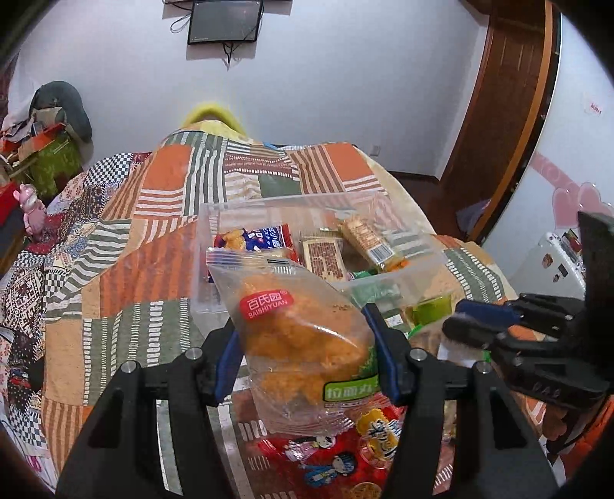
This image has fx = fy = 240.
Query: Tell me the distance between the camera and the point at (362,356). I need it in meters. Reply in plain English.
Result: The distance from the camera to the point at (362,356) is 0.08 m.
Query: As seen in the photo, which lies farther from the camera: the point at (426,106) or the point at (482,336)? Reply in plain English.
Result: In this photo, of the point at (426,106) and the point at (482,336), the more distant one is the point at (426,106).
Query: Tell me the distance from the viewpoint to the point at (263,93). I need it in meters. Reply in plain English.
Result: Measured from the camera, the point at (263,93) is 1.20 m away.
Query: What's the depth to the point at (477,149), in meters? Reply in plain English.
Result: Seen from the camera, the point at (477,149) lies at a depth of 1.51 m.
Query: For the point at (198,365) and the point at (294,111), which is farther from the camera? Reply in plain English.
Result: Given the point at (198,365) and the point at (294,111), the farther one from the lens is the point at (294,111).
